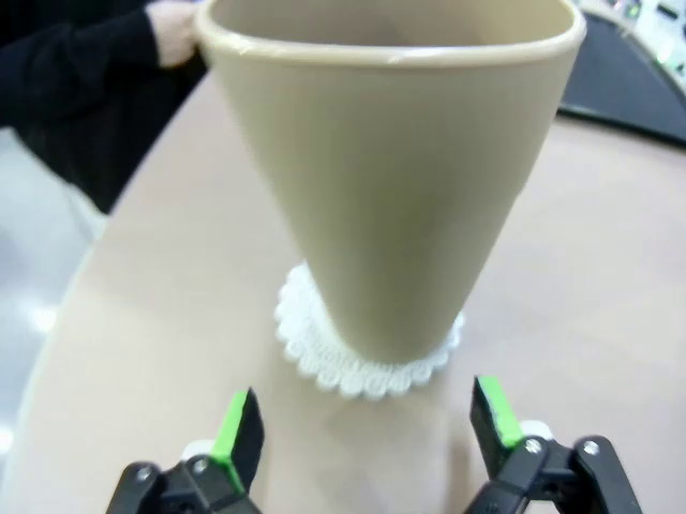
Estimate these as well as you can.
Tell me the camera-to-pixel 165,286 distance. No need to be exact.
9 inches
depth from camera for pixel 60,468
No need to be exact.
6 inches
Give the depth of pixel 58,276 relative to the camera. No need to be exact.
48 inches
